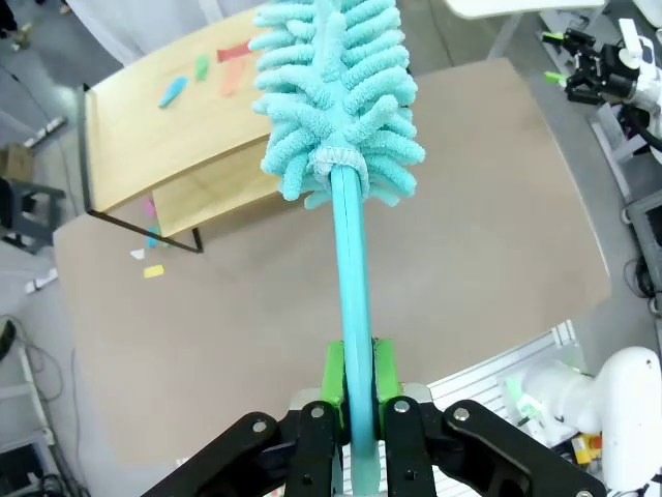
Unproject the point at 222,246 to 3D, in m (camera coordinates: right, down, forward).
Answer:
(-0.224, -0.016, 0.726)

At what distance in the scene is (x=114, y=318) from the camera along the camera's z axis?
720mm

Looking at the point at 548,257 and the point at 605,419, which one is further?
the point at 548,257

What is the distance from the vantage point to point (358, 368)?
119mm

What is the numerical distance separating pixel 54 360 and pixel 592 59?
97.35 inches

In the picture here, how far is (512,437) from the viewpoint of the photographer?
0.083m

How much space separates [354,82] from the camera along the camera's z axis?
12.2 cm

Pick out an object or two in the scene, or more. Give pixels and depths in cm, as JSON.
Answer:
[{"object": "shelf", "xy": [156, 145], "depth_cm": 39.8}, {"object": "fluffy teal duster", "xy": [336, 93], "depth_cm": 12.2}]

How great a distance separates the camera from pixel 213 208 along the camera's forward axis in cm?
56.8

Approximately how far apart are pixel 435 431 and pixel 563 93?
2197mm

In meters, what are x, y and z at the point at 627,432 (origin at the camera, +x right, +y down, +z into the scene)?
(0.440, 0.267, 0.395)

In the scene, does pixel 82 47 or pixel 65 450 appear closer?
pixel 65 450

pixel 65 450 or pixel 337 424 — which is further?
pixel 65 450

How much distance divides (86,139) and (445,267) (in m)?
0.637

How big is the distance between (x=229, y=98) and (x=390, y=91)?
13.03 inches

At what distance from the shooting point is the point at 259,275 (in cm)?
71.4

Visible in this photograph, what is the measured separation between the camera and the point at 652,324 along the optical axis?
146.7 centimetres

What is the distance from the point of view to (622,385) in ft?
1.425
